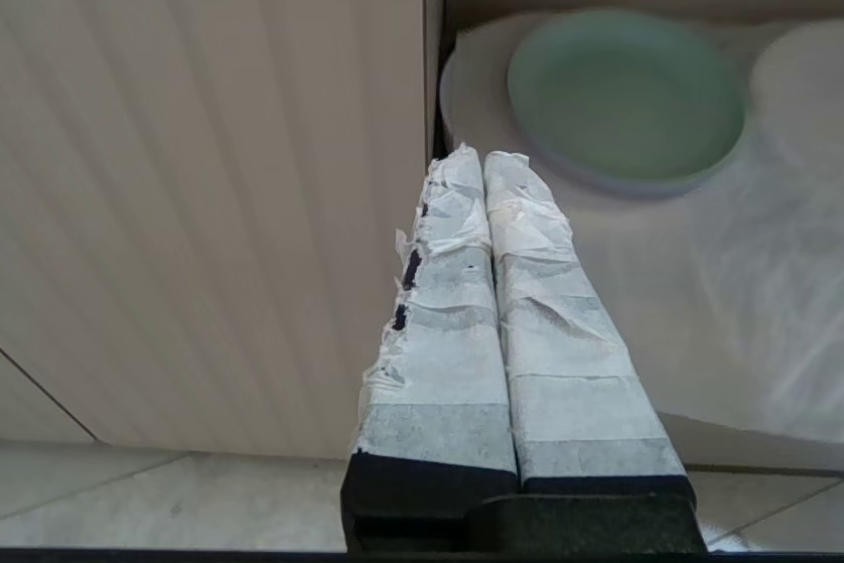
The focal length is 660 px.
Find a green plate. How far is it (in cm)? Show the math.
Position in the image: (624, 91)
Opposite edges: (518, 49), (734, 148)
Span in pixels = sqrt((734 - 518)**2 + (148 - 49)**2) = 238 px
Physical span ~ 19.1 cm
Distance from the camera = focal length * physical span / span in pixels = 660 * 19.1 / 238 = 53.0 cm
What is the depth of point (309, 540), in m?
0.768
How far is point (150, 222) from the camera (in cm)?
43.3
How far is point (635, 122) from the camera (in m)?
0.539
